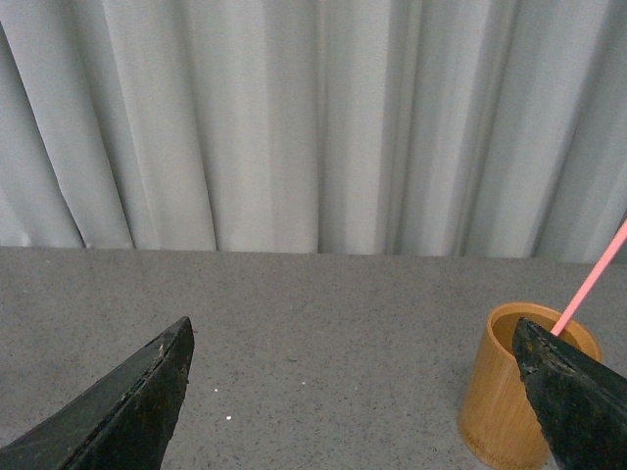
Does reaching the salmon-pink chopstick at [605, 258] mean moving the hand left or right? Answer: Right
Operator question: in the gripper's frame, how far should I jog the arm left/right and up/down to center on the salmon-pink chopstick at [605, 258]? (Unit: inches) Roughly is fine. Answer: 7 in right; 3 in down
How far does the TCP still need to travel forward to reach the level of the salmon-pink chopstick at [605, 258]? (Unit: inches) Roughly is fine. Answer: 5 in
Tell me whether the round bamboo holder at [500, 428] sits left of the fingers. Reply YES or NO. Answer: NO
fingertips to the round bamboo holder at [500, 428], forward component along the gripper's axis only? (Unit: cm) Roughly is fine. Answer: 12 cm
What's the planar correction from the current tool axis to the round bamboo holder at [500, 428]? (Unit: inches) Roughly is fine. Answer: 6 in right; 9 in down
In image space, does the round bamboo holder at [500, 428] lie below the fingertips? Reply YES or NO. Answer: YES
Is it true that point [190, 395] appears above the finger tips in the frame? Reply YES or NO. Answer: NO
